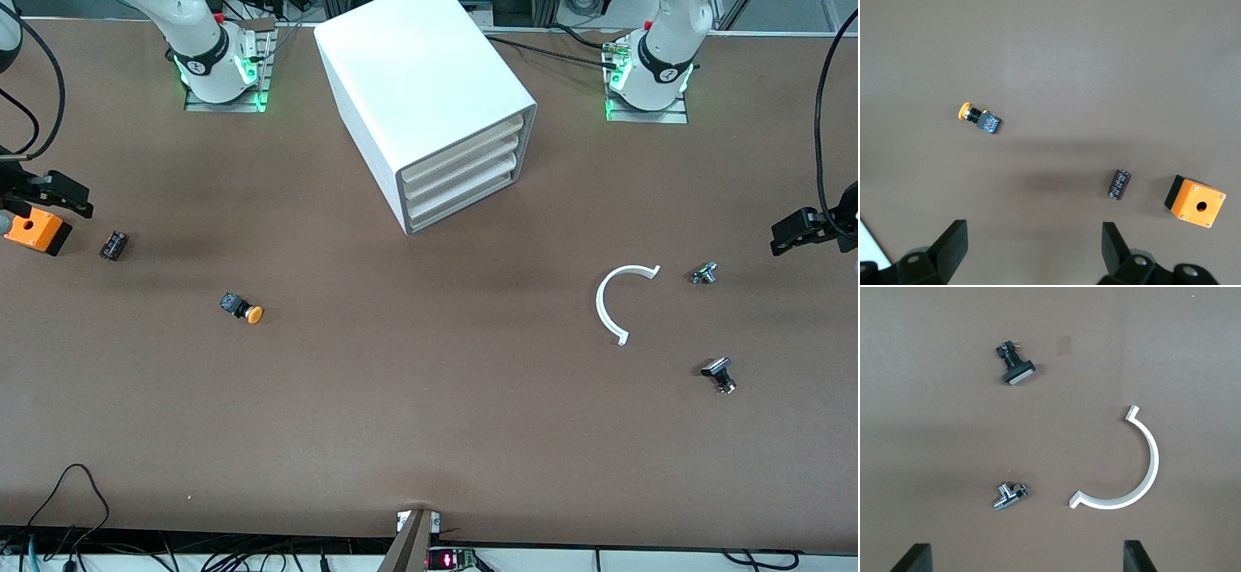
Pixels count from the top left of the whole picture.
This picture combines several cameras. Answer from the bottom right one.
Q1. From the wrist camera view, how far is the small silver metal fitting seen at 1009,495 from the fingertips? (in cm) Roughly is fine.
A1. Around 38 cm, I'd say.

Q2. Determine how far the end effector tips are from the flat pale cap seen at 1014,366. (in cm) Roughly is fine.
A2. 37 cm in a straight line.

